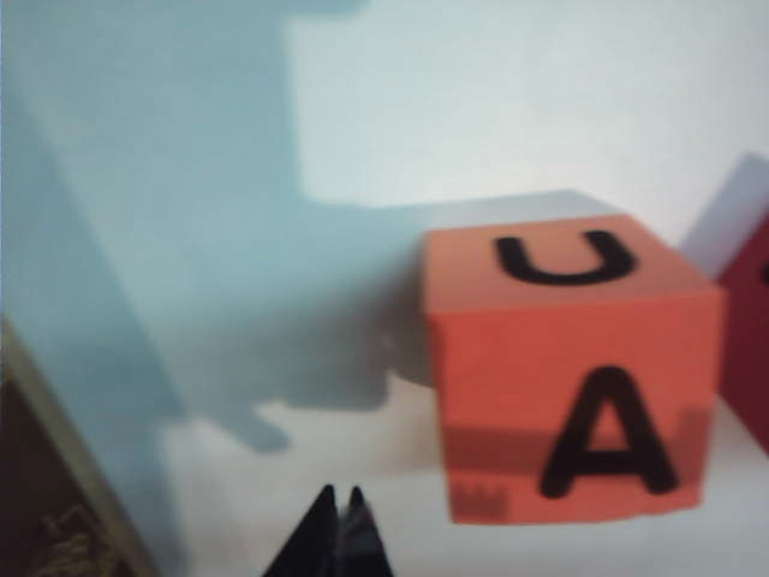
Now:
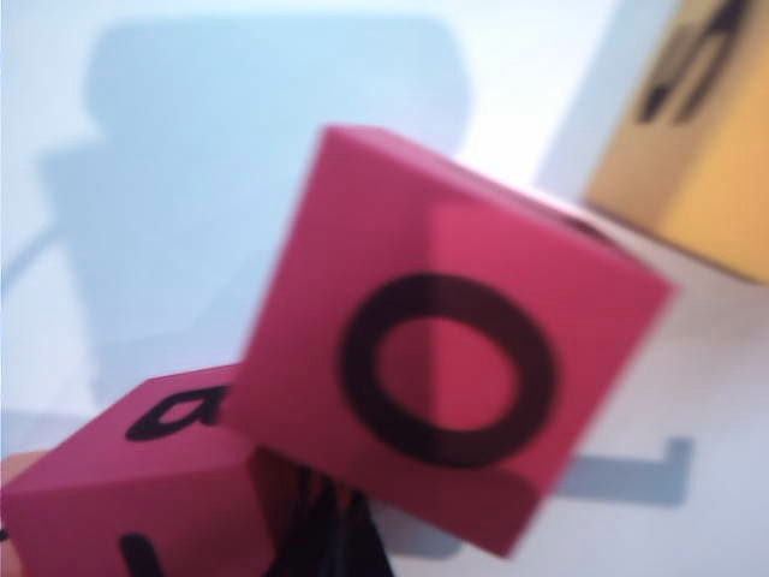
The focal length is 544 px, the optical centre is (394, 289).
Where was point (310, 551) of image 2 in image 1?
on the gripper
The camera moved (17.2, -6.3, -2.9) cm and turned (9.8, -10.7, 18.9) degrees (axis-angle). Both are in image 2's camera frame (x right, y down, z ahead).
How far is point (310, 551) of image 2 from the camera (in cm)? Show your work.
In image 1: it moves with the camera, so can't triangulate
Depth by eye ≈ 7.9 cm
